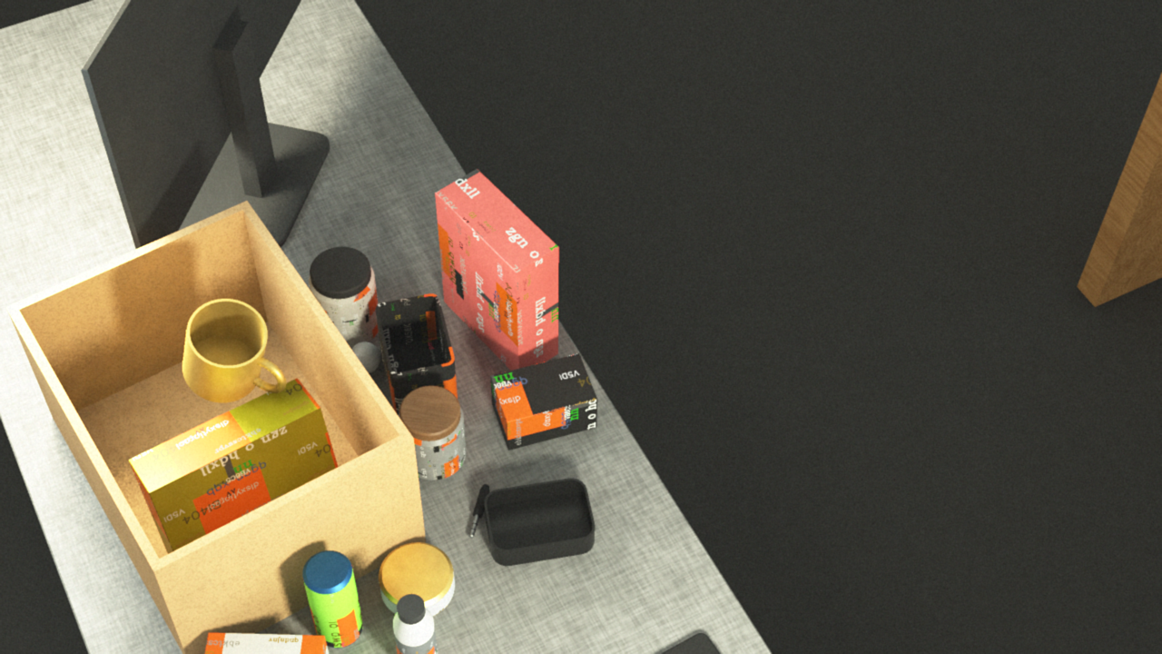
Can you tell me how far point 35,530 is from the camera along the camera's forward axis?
3.023 meters

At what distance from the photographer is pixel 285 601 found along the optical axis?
74.31 inches

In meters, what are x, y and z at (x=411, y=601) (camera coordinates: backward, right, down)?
(-1.791, -0.180, 0.292)

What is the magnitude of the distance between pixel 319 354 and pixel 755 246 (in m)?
1.624

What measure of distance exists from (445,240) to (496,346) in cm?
15.2

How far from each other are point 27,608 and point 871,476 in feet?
5.002

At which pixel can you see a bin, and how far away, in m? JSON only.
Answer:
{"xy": [415, 346], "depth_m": 2.143}

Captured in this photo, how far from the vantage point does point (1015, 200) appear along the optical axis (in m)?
3.534

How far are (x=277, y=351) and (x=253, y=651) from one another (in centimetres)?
45.4

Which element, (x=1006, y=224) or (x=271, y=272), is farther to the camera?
(x=1006, y=224)

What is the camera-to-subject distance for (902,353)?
328.7 cm

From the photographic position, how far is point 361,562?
1.923 m

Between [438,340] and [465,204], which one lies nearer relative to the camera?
[465,204]

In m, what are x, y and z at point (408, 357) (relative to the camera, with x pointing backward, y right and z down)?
(-2.133, -0.218, 0.038)

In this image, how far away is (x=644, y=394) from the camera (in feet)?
10.565

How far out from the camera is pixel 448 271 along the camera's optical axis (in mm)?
2122

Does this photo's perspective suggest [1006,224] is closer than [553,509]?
No

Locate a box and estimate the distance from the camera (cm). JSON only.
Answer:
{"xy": [498, 272], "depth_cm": 199.0}

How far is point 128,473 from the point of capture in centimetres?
202.3
